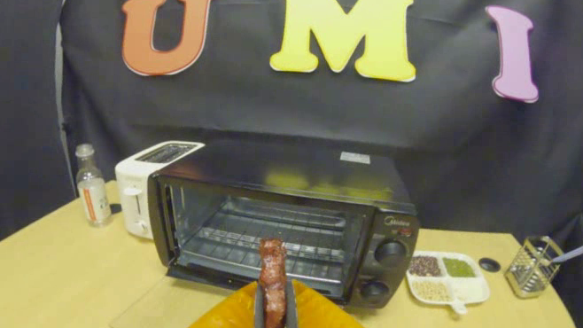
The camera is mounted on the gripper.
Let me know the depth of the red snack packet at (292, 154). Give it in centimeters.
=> I can't find the red snack packet in this picture.
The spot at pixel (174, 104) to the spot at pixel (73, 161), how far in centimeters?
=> Approximately 49 centimetres
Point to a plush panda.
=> I can't answer that: there isn't a plush panda in the photo.
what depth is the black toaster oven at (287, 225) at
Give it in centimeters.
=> Approximately 50 centimetres
